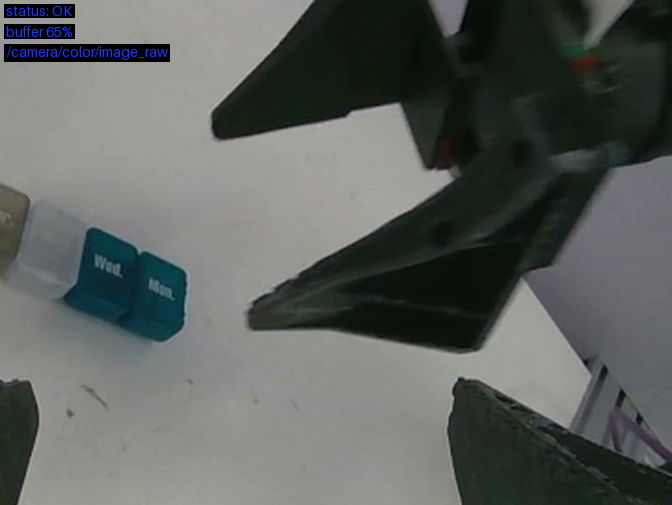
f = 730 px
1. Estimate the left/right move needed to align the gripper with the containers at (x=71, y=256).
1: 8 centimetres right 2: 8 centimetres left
2
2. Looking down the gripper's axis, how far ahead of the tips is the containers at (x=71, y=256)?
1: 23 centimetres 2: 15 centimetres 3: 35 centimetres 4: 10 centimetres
2
